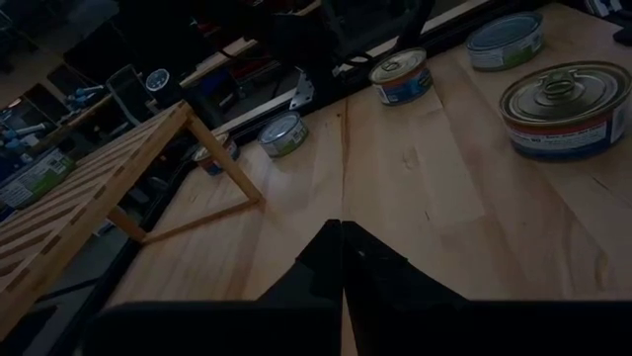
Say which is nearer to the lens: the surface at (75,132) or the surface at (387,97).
the surface at (387,97)
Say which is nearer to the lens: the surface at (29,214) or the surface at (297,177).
the surface at (29,214)
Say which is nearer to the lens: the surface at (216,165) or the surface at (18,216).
the surface at (18,216)
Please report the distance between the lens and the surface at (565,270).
19.8 cm
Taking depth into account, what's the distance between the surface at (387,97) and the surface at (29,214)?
44.3 cm
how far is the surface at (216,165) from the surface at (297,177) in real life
21.6 cm
